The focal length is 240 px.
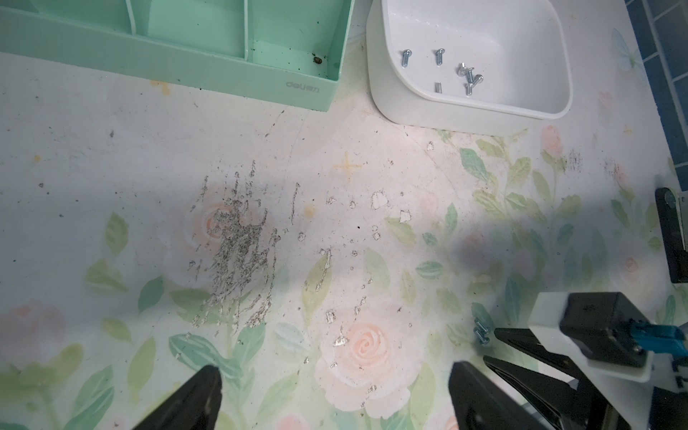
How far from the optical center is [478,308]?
0.939 ft

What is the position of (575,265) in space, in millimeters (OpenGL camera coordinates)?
(338, -50, -342)

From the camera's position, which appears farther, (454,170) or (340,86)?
(454,170)

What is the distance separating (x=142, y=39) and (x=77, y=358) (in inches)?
9.18

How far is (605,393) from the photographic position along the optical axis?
15.4 centimetres

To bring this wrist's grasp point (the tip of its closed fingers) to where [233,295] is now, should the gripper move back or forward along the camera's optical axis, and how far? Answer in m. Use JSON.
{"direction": "forward", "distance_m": 0.121}

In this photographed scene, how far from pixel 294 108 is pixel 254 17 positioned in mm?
83

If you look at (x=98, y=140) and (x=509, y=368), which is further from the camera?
(x=509, y=368)

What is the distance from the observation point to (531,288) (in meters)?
0.314

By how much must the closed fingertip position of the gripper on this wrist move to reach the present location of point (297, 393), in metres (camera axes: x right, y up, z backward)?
(-0.037, -0.091, -0.124)

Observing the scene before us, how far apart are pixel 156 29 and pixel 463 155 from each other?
338 mm

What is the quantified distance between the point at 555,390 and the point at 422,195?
8.01 inches

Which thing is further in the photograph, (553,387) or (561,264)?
(561,264)

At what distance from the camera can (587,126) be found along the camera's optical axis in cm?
39.1

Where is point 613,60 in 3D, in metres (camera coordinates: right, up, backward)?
(0.499, 0.284, -0.438)

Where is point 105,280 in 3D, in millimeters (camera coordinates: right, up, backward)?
(-185, -39, -192)

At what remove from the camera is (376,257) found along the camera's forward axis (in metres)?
0.258

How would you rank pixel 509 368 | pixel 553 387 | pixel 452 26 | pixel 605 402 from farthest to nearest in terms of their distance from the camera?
pixel 452 26 → pixel 509 368 → pixel 553 387 → pixel 605 402

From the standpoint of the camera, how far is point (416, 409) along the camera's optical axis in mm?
249

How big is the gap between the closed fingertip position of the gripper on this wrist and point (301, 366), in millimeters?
150

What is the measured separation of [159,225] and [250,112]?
0.129 m

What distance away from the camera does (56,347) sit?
0.179 m

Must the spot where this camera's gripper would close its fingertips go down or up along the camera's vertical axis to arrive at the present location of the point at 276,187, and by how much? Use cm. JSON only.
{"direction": "up", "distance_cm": 8.7}

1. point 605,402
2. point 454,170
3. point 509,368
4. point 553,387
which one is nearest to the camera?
point 605,402

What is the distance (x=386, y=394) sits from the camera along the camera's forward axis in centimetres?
24.2

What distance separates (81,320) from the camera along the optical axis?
0.185m

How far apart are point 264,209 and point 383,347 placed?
17.7cm
